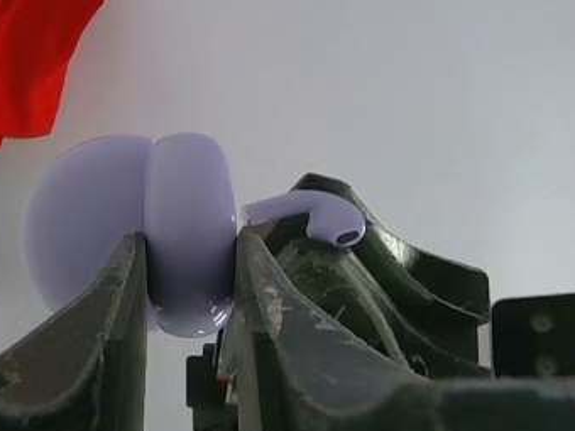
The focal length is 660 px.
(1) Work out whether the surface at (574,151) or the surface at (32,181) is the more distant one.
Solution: That would be the surface at (574,151).
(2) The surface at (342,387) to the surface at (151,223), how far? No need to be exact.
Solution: roughly 3 inches
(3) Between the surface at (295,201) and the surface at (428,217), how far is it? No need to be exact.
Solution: I'd say 31 inches.
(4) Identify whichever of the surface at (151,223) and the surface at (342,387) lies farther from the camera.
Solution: It would be the surface at (151,223).
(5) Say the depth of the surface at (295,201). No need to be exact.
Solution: I'd estimate 7 inches.
